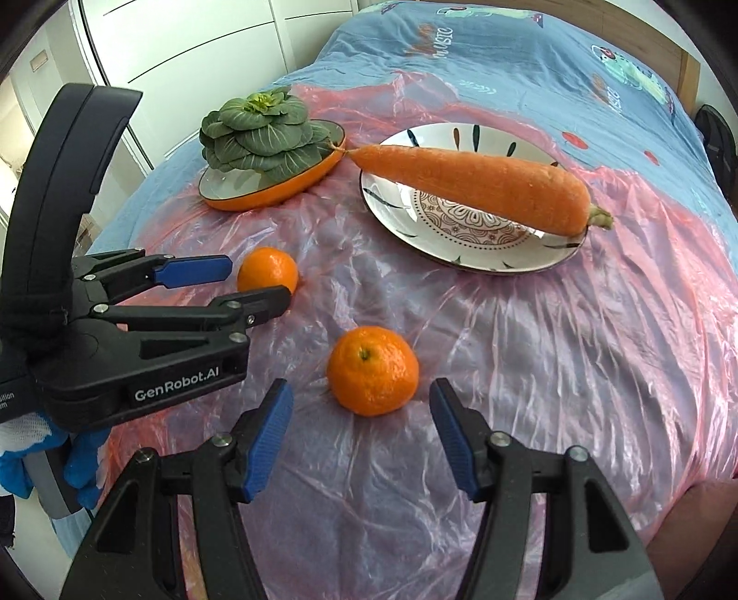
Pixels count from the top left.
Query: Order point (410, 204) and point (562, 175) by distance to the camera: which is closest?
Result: point (562, 175)
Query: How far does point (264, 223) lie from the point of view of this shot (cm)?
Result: 22.0 cm
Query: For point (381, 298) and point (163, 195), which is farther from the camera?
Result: point (163, 195)
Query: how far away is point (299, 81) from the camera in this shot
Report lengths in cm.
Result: 48.7 cm
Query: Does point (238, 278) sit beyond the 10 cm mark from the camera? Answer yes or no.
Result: yes
